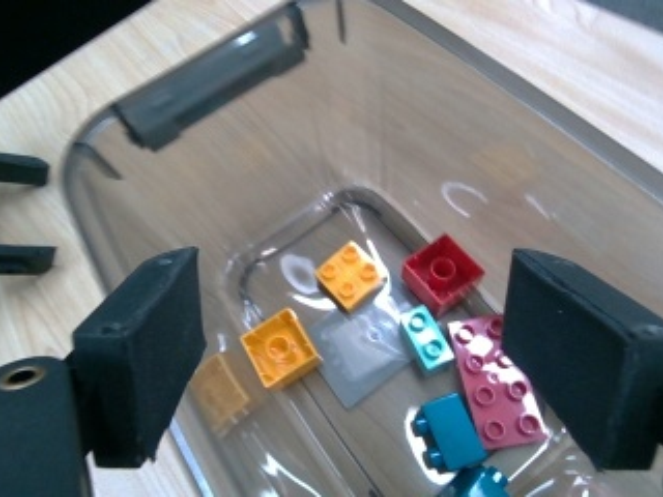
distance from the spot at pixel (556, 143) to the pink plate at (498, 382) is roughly 0.12 meters
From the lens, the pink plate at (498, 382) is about 0.23 meters away.
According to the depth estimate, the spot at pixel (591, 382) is 0.07 meters from the camera.
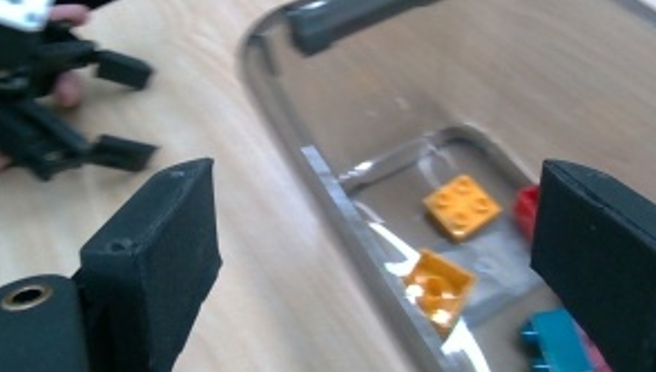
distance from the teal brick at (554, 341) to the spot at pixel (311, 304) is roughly 0.13 meters
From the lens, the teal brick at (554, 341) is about 0.24 meters away.
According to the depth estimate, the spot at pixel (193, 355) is 0.27 meters from the camera.
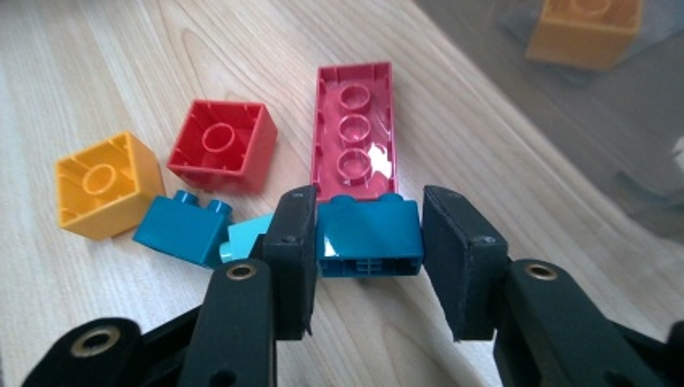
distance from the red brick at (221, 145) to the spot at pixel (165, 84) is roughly 0.07 meters
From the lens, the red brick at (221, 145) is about 0.14 meters away.
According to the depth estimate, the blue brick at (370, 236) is 0.10 meters from the camera.
